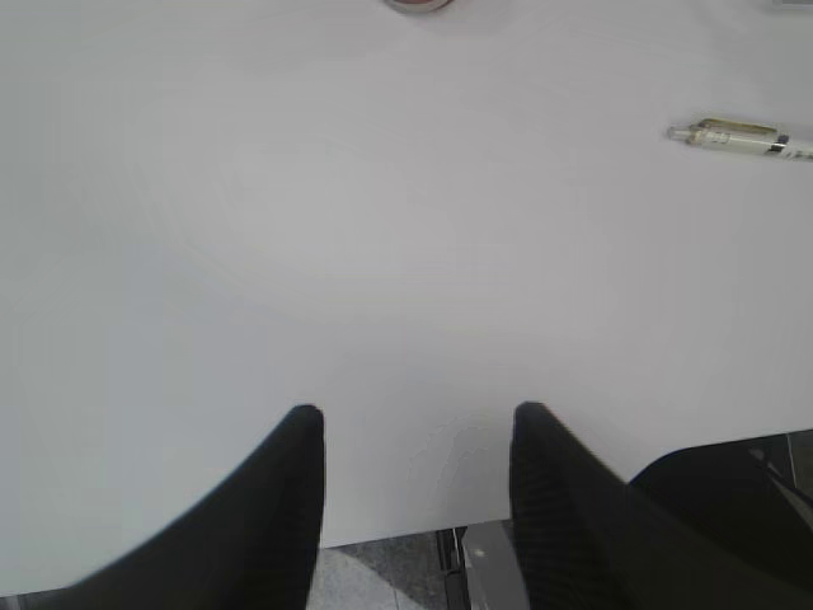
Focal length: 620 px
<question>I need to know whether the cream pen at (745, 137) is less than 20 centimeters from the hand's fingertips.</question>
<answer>No</answer>
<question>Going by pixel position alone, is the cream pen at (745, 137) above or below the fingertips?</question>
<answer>Above</answer>
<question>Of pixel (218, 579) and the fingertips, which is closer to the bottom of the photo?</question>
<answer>Pixel (218, 579)</answer>
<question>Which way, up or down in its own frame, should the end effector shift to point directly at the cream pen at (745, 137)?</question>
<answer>Up</answer>
